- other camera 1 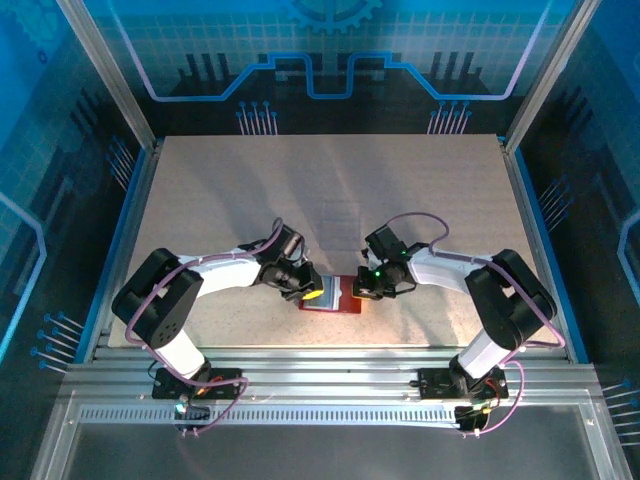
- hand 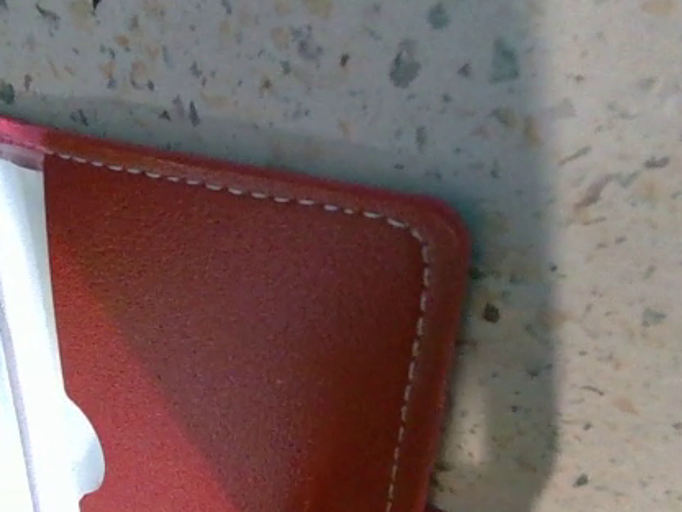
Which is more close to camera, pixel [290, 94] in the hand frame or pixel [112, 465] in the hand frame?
pixel [290, 94] in the hand frame
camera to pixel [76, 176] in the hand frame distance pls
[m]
0.090
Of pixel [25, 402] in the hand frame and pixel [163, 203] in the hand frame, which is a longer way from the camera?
pixel [25, 402] in the hand frame
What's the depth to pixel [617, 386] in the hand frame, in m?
0.068
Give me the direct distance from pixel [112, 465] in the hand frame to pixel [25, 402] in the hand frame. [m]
0.020
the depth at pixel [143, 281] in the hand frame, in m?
0.090
